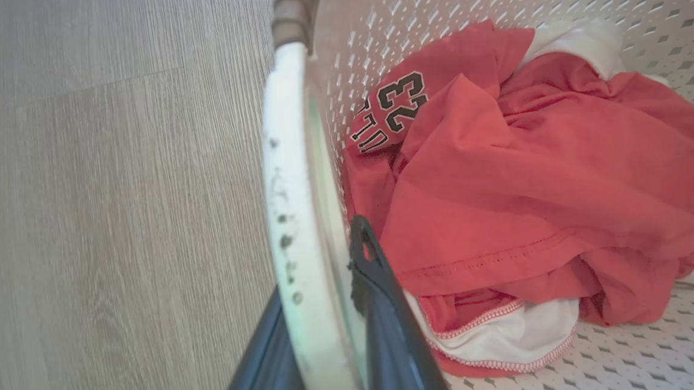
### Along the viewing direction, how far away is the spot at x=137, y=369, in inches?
About 10.7 inches

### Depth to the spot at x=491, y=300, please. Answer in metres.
About 0.169 metres

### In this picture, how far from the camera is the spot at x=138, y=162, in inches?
About 11.3 inches

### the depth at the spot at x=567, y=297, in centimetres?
About 16.9 centimetres

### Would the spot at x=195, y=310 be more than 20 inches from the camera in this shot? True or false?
False

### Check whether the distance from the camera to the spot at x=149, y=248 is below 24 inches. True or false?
True

